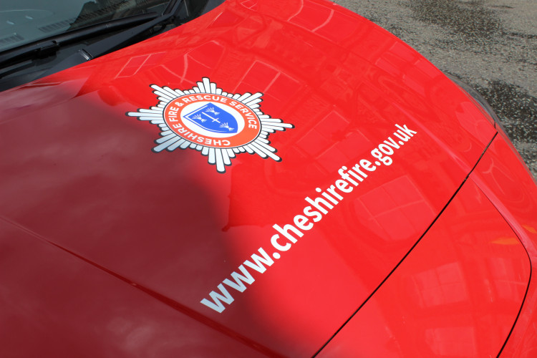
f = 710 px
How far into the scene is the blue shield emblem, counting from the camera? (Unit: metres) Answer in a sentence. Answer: The camera is 1.4 meters from the blue shield emblem.
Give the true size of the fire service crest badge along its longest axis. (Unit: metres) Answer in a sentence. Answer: It measures roughly 0.3 meters.
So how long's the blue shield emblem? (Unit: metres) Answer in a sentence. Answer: That's around 0.1 meters.
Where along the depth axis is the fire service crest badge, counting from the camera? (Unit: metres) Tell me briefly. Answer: Roughly 1.4 meters.
